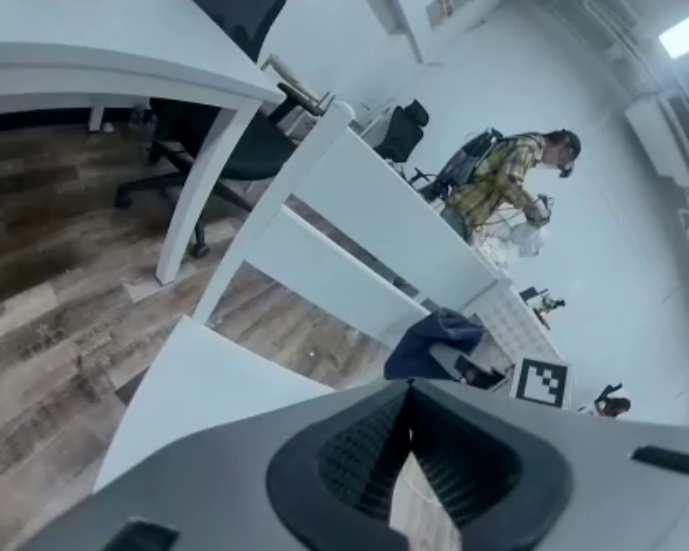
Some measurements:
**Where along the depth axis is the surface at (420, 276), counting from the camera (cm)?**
35 cm.

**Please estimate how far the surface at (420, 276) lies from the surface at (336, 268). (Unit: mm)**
121 mm.

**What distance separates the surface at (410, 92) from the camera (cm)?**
227 cm.

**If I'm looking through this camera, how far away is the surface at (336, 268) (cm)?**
35 cm.

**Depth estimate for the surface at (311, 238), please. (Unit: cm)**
33 cm.

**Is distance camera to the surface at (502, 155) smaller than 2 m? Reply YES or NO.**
YES.

